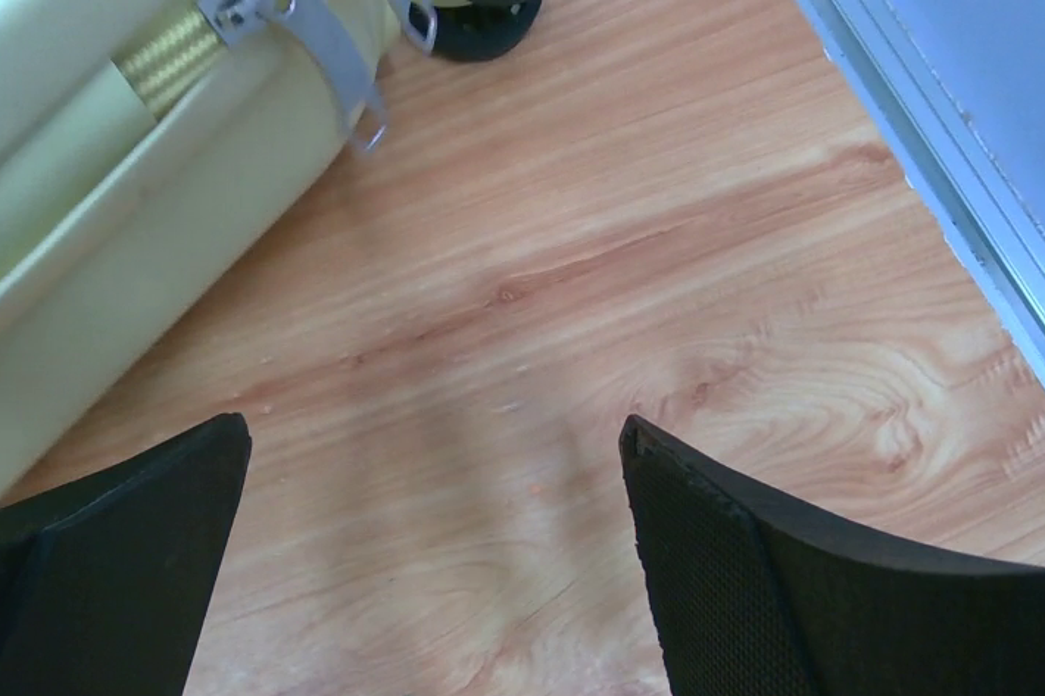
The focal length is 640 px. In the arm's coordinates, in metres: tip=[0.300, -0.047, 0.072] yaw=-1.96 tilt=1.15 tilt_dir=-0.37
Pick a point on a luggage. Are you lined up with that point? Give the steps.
Luggage: pixel (83, 140)
Spot straight below the gripper: (439, 460)
Gap right in the image ≈ -0.054 m
Gap up in the image ≈ 0.039 m
Image right, in the arm's axes = (cos(yaw), sin(yaw)) = (cos(-1.96), sin(-1.96)) = (-0.379, -0.925)
Image up, in the arm's axes = (-sin(yaw), cos(yaw)) = (0.925, -0.379)
Move = gap right * image right + gap up * image up = -0.054 * (-0.379, -0.925) + 0.039 * (0.925, -0.379) = (0.057, 0.035) m
New position = tip + move = (0.300, -0.047) + (0.057, 0.035) = (0.357, -0.012) m
Distance to move = sqrt(0.057^2 + 0.035^2) = 0.067 m
Lined up (within 0.02 m)? 0.067 >= 0.02, so no
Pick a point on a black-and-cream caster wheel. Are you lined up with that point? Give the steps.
Black-and-cream caster wheel: pixel (490, 28)
Spot straight below the gripper: (439, 460)
Gap right in the image ≈ 0.019 m
Gap up in the image ≈ 0.155 m
Image right, in the arm's axes = (cos(yaw), sin(yaw)) = (cos(-1.96), sin(-1.96)) = (-0.379, -0.925)
Image up, in the arm's axes = (-sin(yaw), cos(yaw)) = (0.925, -0.379)
Move = gap right * image right + gap up * image up = 0.019 * (-0.379, -0.925) + 0.155 * (0.925, -0.379) = (0.136, -0.076) m
New position = tip + move = (0.300, -0.047) + (0.136, -0.076) = (0.436, -0.123) m
Distance to move = sqrt(0.136^2 + (-0.076)^2) = 0.156 m
Lined up (within 0.02 m)? 0.156 >= 0.02, so no
